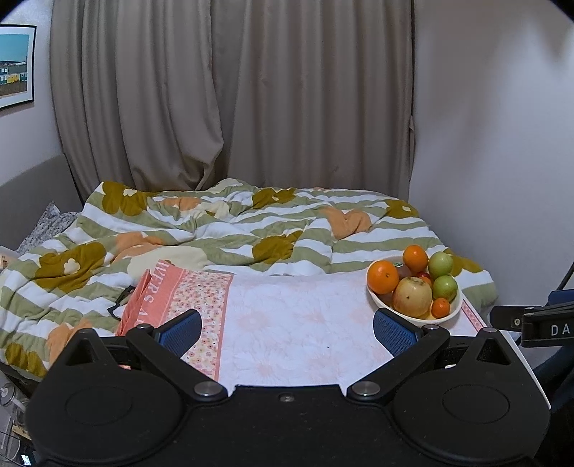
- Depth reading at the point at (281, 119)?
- Approx. 135.9 cm.
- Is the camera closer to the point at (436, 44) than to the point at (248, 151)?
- Yes.
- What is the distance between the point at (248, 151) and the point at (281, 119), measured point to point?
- Approx. 26.1 cm.
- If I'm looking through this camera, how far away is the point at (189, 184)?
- Approx. 145.1 cm.
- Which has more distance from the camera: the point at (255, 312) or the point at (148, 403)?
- The point at (255, 312).
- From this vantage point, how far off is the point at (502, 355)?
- Approx. 6.9 cm.
